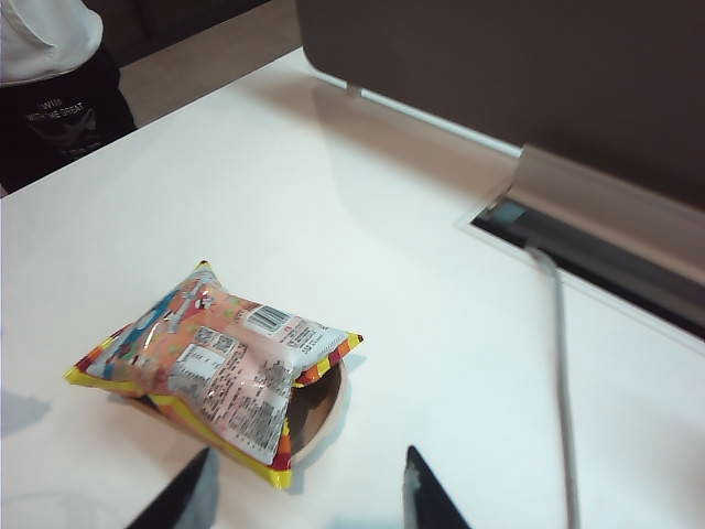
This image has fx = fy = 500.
[request] Of the spot at (575, 331) and the spot at (31, 106), which sits deeper in the scene?
[reply] spot at (31, 106)
[request] How long would a straight line from the spot at (31, 106) to the spot at (209, 419) be, in centimeters? Number only.
[reply] 84.6
[request] Is the spot at (209, 62) more in the foreground than the spot at (316, 143)? Write 1 for yes and 0 for no.
[reply] 0
[request] how far away is the spot at (565, 312) from the camera in this shot
Use centimeters. Number only.
[reply] 48.7
[request] Estimate the camera's range to the spot at (209, 419). Use centimeters. Number only.
[reply] 34.3
